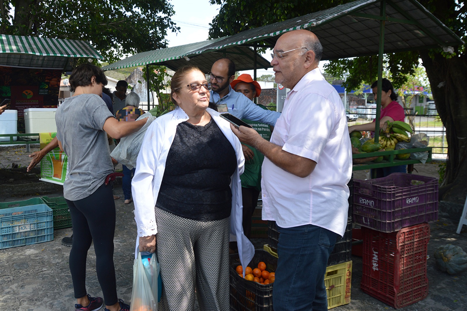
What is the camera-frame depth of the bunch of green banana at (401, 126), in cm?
431.6
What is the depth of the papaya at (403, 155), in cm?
412.1
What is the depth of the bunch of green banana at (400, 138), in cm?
422.3
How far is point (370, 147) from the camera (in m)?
3.88
